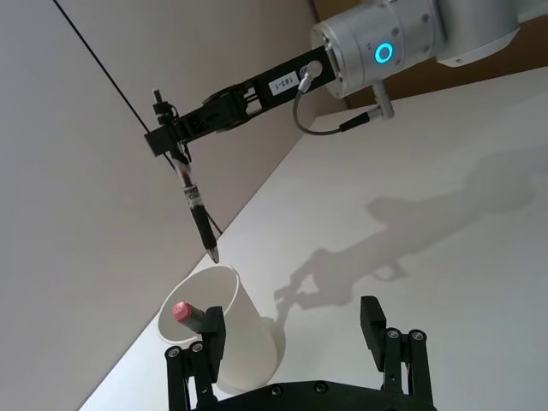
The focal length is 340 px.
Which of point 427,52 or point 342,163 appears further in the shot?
point 342,163

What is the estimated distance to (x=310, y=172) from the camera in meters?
0.658

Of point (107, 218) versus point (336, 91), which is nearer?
point (336, 91)

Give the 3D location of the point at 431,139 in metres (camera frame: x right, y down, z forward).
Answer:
(0.275, -0.108, 0.588)

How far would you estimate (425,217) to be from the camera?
1.434ft

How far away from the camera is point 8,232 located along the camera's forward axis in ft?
1.236

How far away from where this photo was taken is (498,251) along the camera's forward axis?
0.354 m

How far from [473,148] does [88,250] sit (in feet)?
1.882

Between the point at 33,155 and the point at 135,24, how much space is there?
245 millimetres

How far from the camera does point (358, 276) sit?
1.314ft

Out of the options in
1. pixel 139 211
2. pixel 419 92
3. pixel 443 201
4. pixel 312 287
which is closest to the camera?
pixel 312 287

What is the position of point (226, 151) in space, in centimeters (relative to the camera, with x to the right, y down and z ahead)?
(-9.1, -9.2, 63.0)

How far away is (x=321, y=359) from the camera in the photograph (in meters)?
0.334

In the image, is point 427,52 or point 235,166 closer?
point 427,52

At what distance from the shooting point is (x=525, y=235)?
35.6 cm

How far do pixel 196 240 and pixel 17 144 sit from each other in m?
0.281

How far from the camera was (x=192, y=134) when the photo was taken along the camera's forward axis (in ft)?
0.825

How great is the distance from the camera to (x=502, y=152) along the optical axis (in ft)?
1.572

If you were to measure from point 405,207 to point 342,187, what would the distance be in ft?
0.414

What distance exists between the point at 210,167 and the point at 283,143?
8.67 inches

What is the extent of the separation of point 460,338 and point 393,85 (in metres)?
0.722

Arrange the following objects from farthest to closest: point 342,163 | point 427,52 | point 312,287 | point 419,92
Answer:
1. point 419,92
2. point 342,163
3. point 312,287
4. point 427,52

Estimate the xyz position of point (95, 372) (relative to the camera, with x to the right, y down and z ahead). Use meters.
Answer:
(-0.237, 0.226, 0.440)
